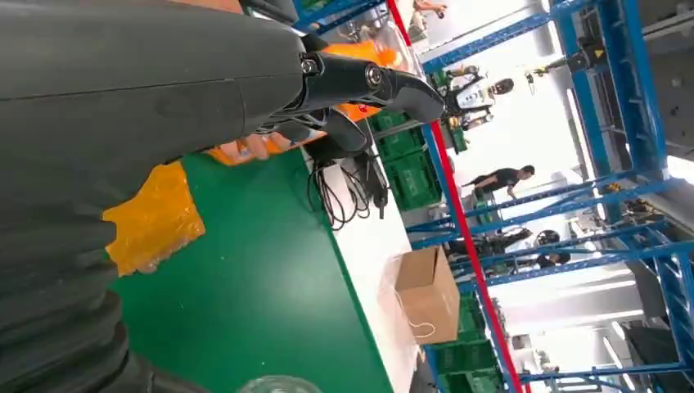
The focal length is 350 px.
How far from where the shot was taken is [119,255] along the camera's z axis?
0.342 meters
